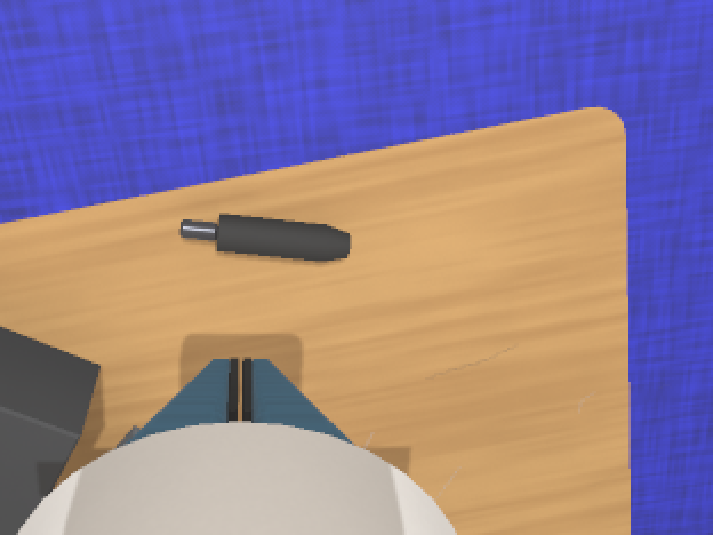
Could you estimate how far the plug seen at (270, 236) is from the camera?
1) 0.120 meters
2) 0.209 meters
2
What is the depth value of the surface at (590, 136)?
1) 0.222 meters
2) 0.125 meters
1
Is the surface at (565, 165) or the surface at (10, 85) the nearer one?
1) the surface at (10, 85)
2) the surface at (565, 165)
1
For this image, determine the depth of the surface at (330, 67).
1) 0.200 meters
2) 0.120 meters
1
depth from camera for the surface at (583, 433)
1) 0.275 meters
2) 0.190 meters
1
Based on this photo, what's the distance between the surface at (330, 67) and the plug seen at (270, 236)?
1) 0.016 meters
2) 0.051 meters
3) 0.028 meters
4) 0.009 meters
2
